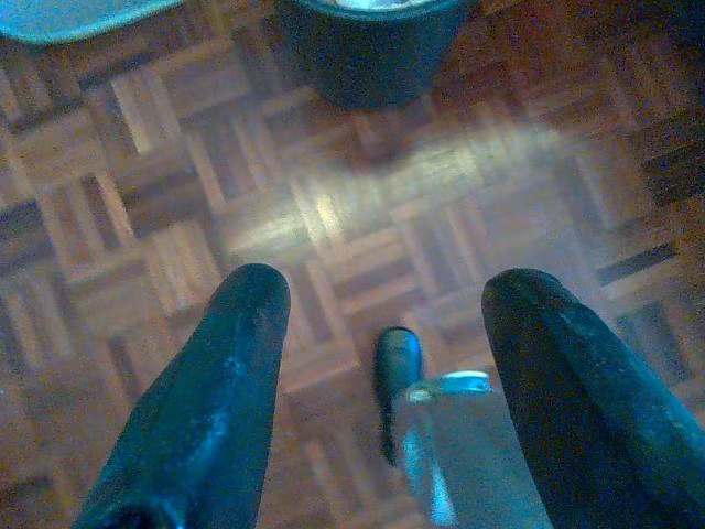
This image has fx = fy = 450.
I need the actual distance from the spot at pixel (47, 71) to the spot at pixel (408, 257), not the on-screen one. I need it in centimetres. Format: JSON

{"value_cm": 62.6}

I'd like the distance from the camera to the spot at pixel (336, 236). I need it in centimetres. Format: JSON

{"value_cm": 66.3}

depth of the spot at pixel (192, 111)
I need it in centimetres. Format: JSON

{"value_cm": 67.7}

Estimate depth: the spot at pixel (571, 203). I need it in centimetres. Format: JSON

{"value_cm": 66.4}

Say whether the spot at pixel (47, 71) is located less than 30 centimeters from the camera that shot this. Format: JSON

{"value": false}

